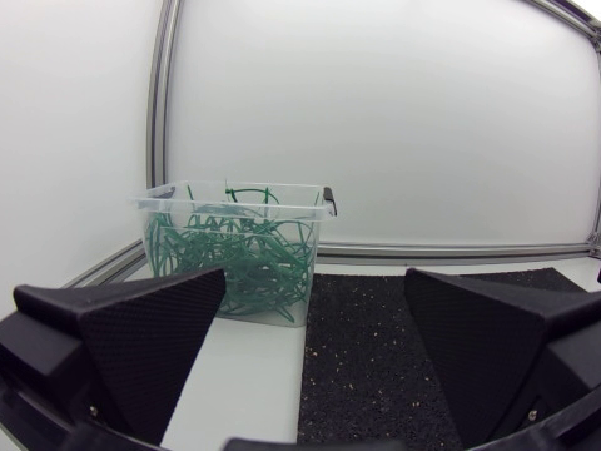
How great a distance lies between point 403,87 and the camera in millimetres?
541

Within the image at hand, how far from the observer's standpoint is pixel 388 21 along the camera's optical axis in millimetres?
497

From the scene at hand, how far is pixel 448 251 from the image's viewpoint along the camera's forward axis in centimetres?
59.1

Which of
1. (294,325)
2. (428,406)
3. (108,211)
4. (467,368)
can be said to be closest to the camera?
(467,368)

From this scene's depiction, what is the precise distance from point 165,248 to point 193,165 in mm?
322

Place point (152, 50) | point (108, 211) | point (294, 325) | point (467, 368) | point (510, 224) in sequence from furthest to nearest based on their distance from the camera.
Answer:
1. point (510, 224)
2. point (152, 50)
3. point (108, 211)
4. point (294, 325)
5. point (467, 368)

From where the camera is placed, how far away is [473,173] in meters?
0.580

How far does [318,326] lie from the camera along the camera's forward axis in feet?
1.204

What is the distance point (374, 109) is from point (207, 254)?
453 millimetres

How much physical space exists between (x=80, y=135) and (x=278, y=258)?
392 mm

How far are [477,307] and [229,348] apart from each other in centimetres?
32.2

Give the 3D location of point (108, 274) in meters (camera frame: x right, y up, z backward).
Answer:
(-0.341, -0.094, -0.417)

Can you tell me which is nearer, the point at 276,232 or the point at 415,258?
the point at 276,232

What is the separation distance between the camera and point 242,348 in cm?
32.9

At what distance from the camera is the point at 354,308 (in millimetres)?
409

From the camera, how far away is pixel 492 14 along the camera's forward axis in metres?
0.451

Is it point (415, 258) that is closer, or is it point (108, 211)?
point (108, 211)

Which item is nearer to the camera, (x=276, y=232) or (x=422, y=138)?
(x=276, y=232)

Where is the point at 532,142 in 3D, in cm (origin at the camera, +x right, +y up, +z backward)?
(61.2, 20.8, -54.1)

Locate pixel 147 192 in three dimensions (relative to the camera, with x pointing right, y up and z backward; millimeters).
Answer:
(-241, 48, -398)

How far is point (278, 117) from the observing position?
0.581m

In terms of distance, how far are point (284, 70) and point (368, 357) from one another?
56.1 cm

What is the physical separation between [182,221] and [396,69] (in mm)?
528
